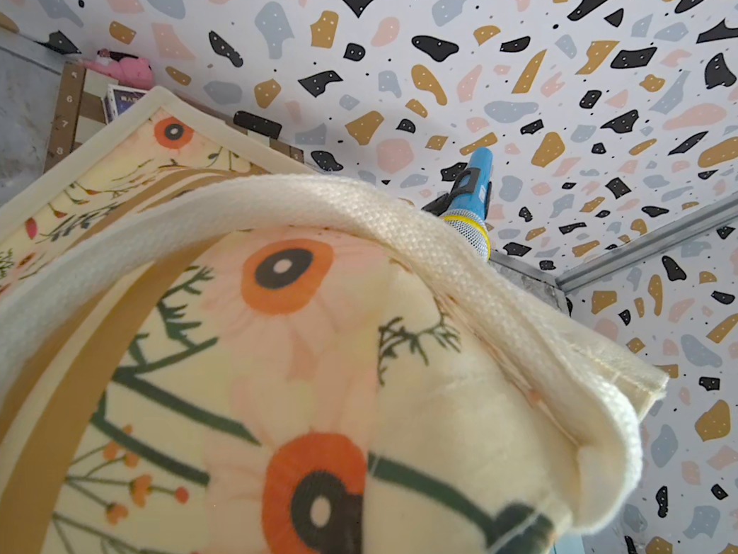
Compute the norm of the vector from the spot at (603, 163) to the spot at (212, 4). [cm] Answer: 53.7 cm
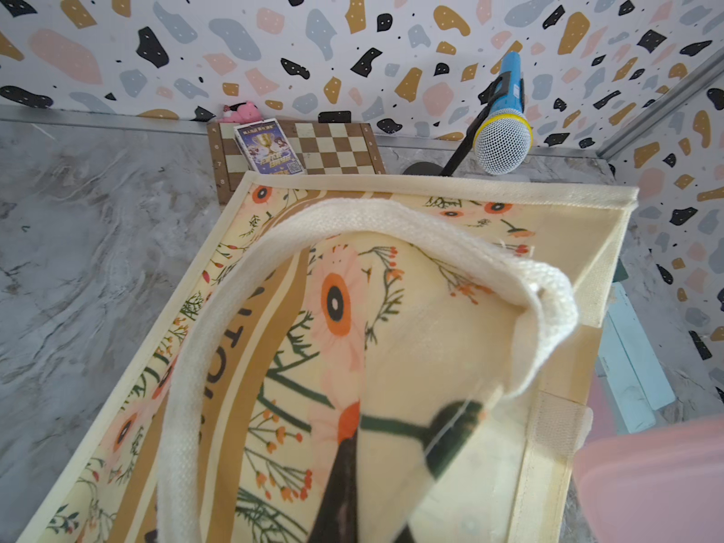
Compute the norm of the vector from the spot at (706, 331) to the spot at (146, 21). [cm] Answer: 102.3 cm
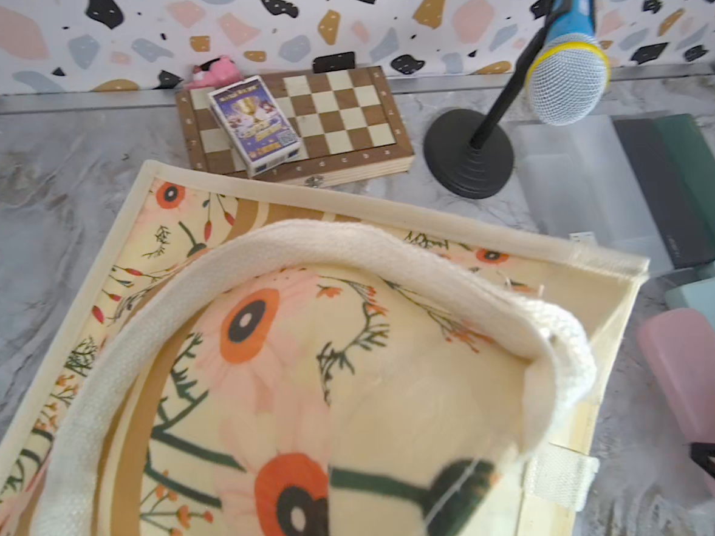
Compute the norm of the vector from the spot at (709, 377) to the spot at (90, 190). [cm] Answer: 63.2 cm
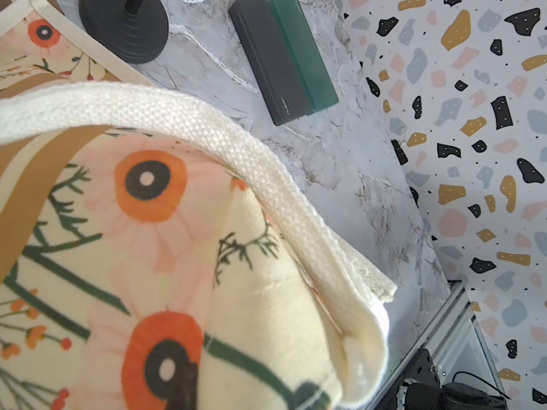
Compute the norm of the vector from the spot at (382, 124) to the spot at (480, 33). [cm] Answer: 21.0 cm
